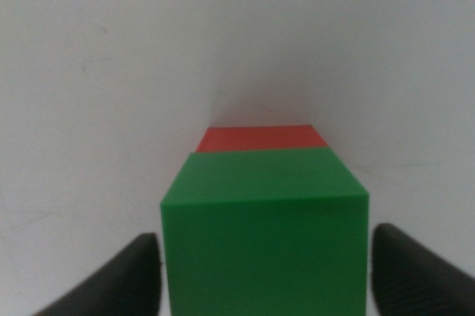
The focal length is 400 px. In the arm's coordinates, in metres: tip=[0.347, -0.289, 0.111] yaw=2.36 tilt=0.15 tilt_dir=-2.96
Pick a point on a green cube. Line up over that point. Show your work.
Green cube: at (266, 229)
Spot straight below the gripper: (270, 261)
Error right in the image ≈ -0.003 m
Error up in the image ≈ 0.018 m
Image right, in the arm's axes = (cos(yaw), sin(yaw)) = (cos(2.36), sin(2.36)) = (-0.710, 0.704)
Image up, in the arm's axes = (-sin(yaw), cos(yaw)) = (-0.704, -0.710)
Move = error right × image right + error up × image up = -0.003 × (-0.710, 0.704) + 0.018 × (-0.704, -0.710) = (-0.011, -0.015) m
New position = tip + move = (0.347, -0.289) + (-0.011, -0.015) = (0.336, -0.304) m
Length of the move = √((-0.011)² + (-0.015)²) = 0.019 m
Lined up before moving (within 0.02 m)? 0.019 < 0.02, so yes
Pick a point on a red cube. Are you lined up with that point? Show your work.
Red cube: at (259, 139)
Spot straight below the gripper: (270, 261)
Error right in the image ≈ 0.002 m
Error up in the image ≈ 0.027 m
Image right, in the arm's axes = (cos(yaw), sin(yaw)) = (cos(2.36), sin(2.36)) = (-0.710, 0.704)
Image up, in the arm's axes = (-sin(yaw), cos(yaw)) = (-0.704, -0.710)
Move = error right × image right + error up × image up = 0.002 × (-0.710, 0.704) + 0.027 × (-0.704, -0.710) = (-0.020, -0.018) m
New position = tip + move = (0.347, -0.289) + (-0.020, -0.018) = (0.327, -0.307) m
Length of the move = √((-0.020)² + (-0.018)²) = 0.027 m
Lined up (within 0.02 m)? 0.027 ≥ 0.02, so no
